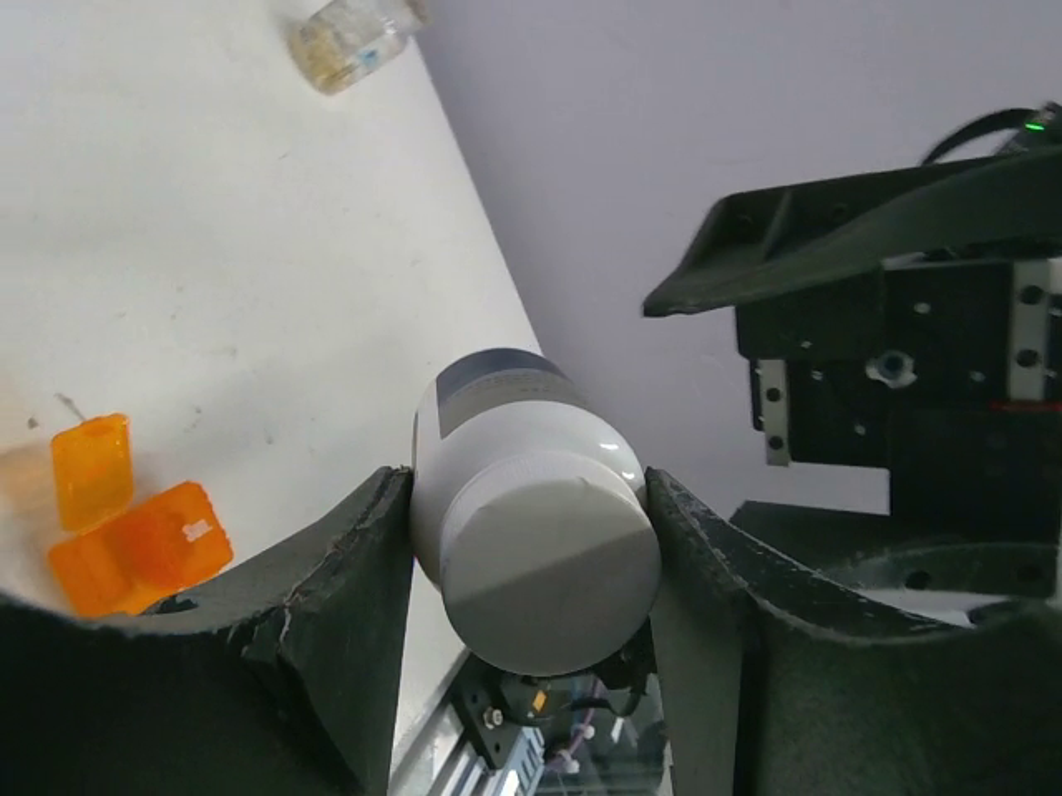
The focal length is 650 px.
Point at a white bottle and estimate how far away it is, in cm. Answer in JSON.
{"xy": [533, 531], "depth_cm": 10.9}
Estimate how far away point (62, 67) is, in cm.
29.9
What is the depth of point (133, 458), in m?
0.277
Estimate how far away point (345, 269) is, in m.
0.447
